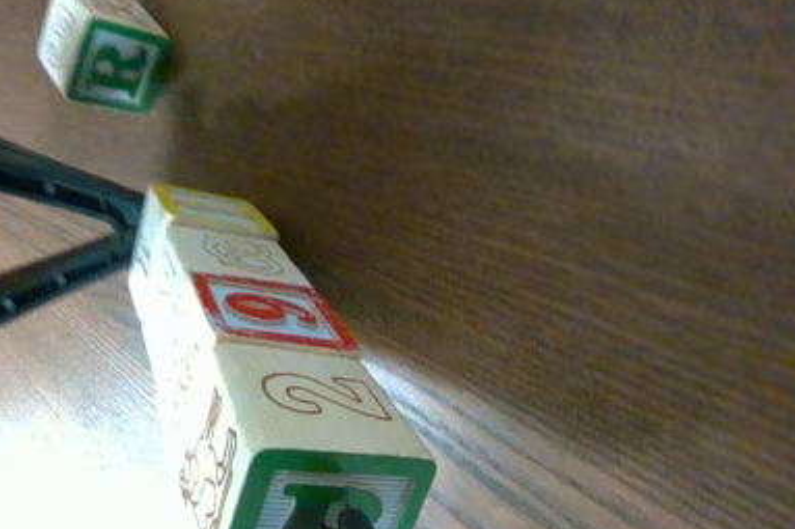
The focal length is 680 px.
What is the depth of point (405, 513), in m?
0.10
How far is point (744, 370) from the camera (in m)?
0.11
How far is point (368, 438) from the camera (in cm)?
9.8
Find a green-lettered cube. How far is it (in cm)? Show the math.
Location: (102, 38)
Opposite edges: (41, 33), (164, 63)
Size in the image = sqrt((164 - 41)^2 + (63 - 33)^2) = 127 px
Actual size: about 4.3 cm
Depth = focal length * actual size / size in the image = 680 * 4.3 / 127 = 23.0 cm
